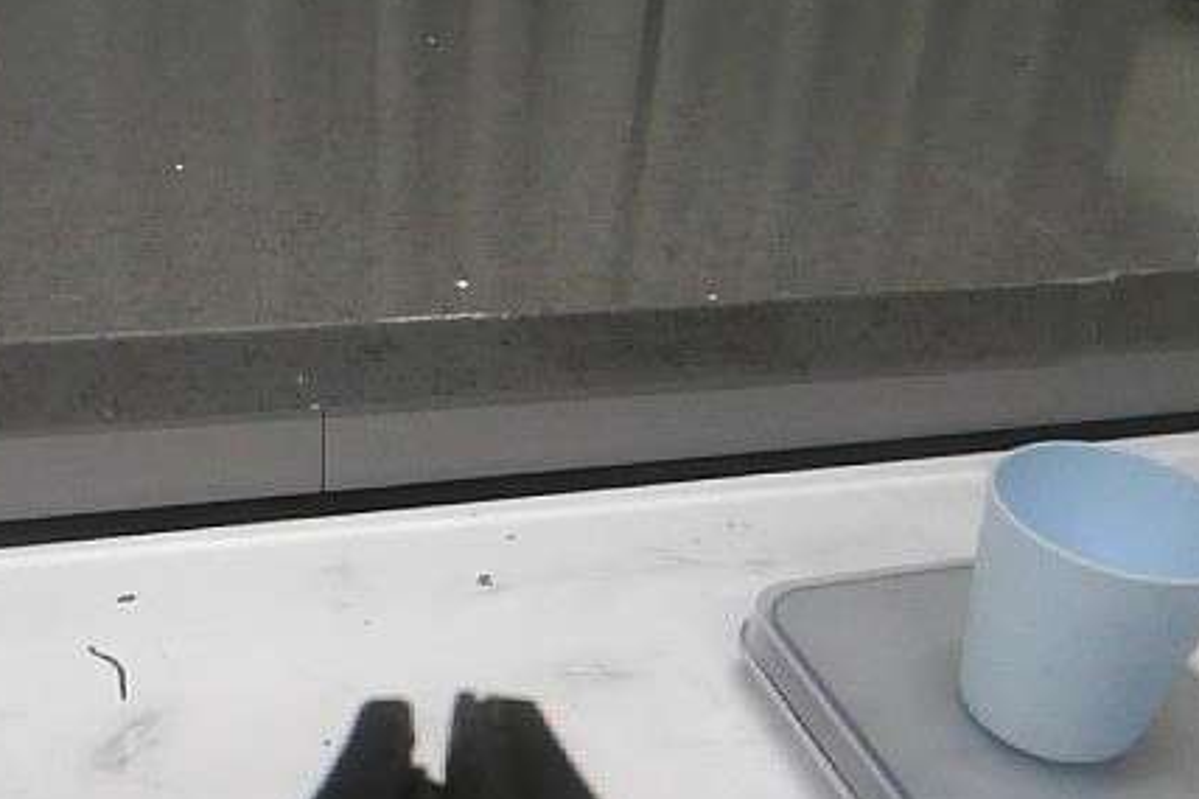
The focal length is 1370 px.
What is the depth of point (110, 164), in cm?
70.5
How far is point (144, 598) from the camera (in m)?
0.556
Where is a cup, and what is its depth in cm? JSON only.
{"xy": [1121, 629], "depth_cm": 40.1}
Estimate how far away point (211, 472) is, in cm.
58.7
